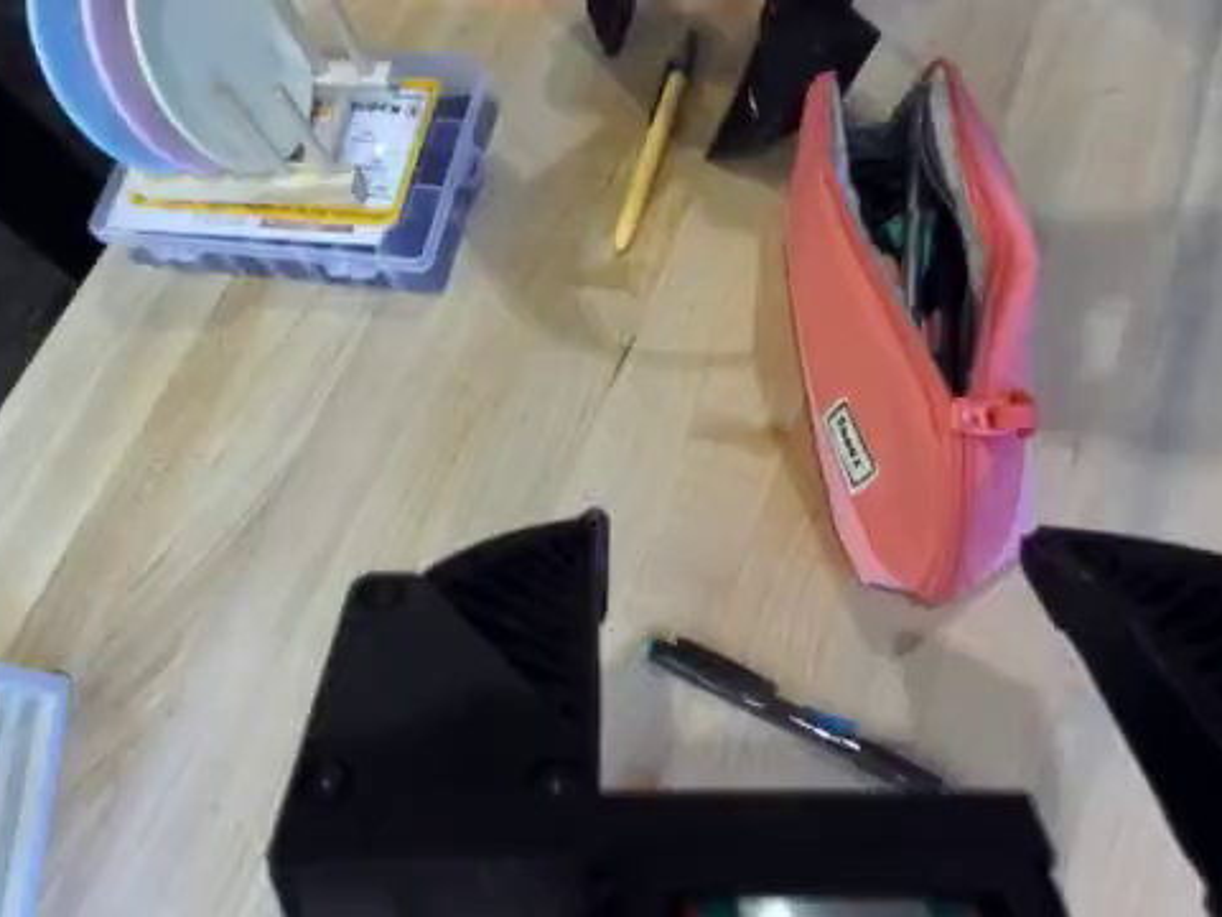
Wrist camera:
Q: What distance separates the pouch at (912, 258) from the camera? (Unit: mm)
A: Roughly 413 millimetres.
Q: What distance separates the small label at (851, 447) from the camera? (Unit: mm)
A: Roughly 386 millimetres.
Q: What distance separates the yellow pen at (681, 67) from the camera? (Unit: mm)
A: Roughly 512 millimetres.
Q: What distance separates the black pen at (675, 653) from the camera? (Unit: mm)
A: Roughly 395 millimetres.
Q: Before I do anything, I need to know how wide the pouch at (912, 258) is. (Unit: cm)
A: Roughly 9.8 centimetres.
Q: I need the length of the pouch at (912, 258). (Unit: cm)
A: Roughly 22.9 centimetres.
